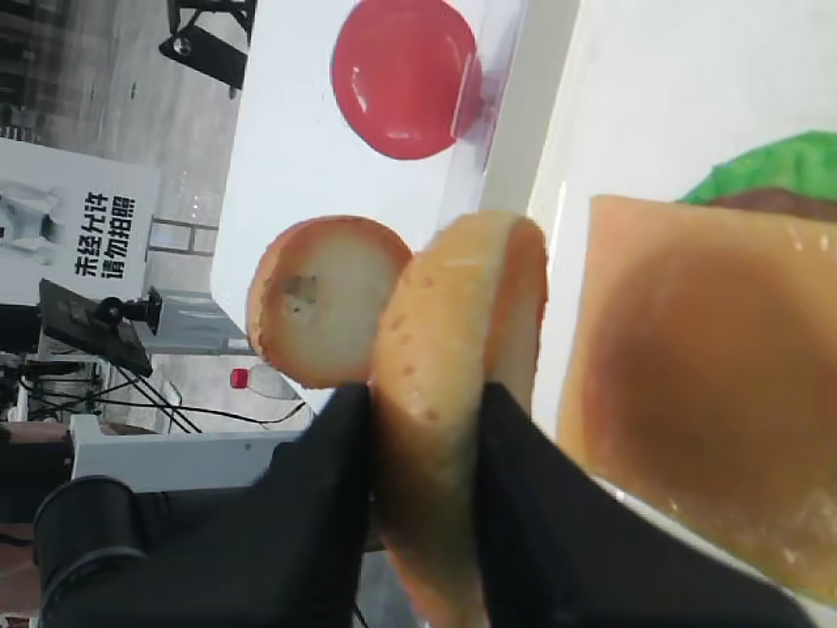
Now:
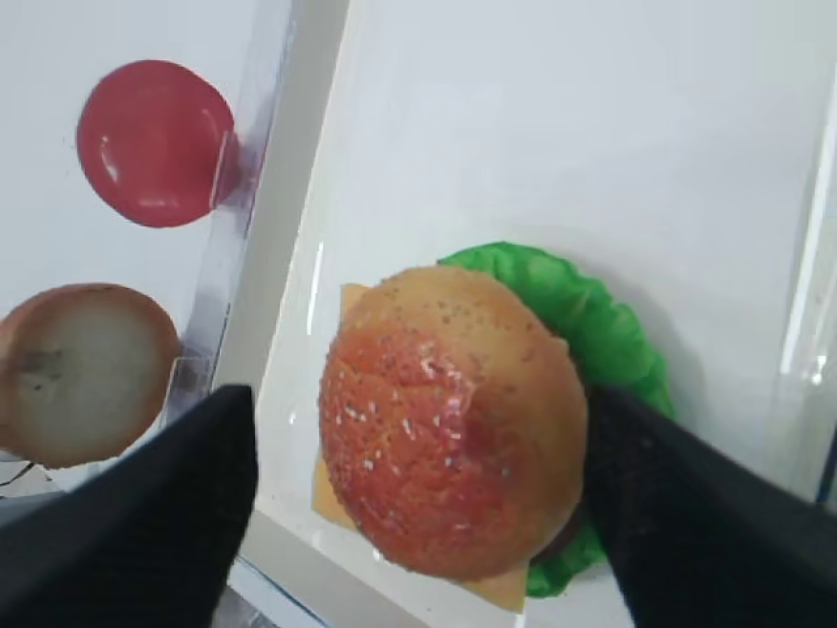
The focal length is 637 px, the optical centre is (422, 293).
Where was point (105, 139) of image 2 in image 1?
[356, 69]
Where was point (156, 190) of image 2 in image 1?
[400, 122]
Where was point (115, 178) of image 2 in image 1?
[364, 109]
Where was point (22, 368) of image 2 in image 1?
[284, 290]
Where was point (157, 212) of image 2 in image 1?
[402, 144]
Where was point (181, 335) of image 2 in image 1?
hidden
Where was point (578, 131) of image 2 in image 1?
out of view
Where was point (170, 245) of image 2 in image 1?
[412, 186]
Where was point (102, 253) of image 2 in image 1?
[353, 198]
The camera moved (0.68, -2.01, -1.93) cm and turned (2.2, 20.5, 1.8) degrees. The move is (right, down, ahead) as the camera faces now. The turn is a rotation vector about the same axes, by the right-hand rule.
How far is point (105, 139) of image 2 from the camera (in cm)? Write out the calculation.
In image 1: (356, 69)
Lens distortion: small
Corrected for the turn = (356, 69) rotated by (-2.2, -20.5, -1.8) degrees = (101, 79)
Parallax in y = 79 - 139 = -60 px
Pixels from centre = 79 - 293 = -214 px
Depth = (focal length × move down - pixels from centre × move ahead) / parallax = (637 × (-2.01) - (-214) × (-1.93)) / (-60) = (-1280.37 - 413.02) / (-60) = -1693.39 / (-60) = 28.2 cm
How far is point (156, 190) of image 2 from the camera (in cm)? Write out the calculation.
In image 1: (400, 122)
Lens distortion: small
Corrected for the turn = (400, 122) rotated by (-2.2, -20.5, -1.8) degrees = (154, 140)
Parallax in y = 140 - 190 = -50 px
Pixels from centre = 140 - 293 = -153 px
Depth = (focal length × move down - pixels from centre × move ahead) / parallax = (637 × (-2.01) - (-153) × (-1.93)) / (-50) = (-1280.37 - 295.29) / (-50) = -1575.66 / (-50) = 31.5 cm
